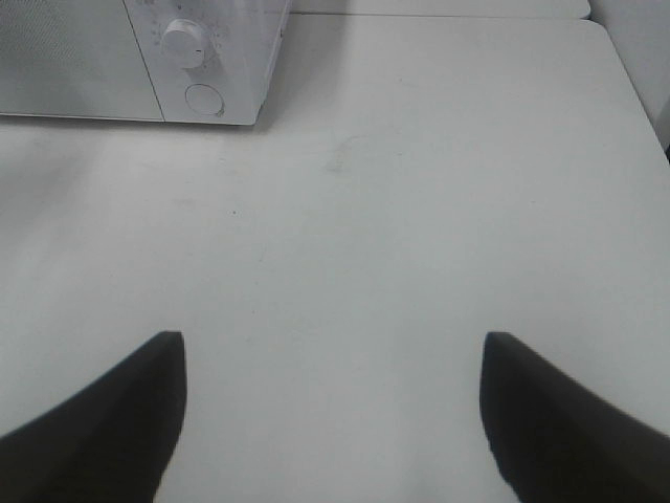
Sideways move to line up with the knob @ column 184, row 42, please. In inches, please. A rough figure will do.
5 left
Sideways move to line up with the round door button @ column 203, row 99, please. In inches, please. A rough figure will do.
5 left
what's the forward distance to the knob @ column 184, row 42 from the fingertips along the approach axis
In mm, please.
361
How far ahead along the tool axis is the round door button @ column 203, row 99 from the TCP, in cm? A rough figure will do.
41
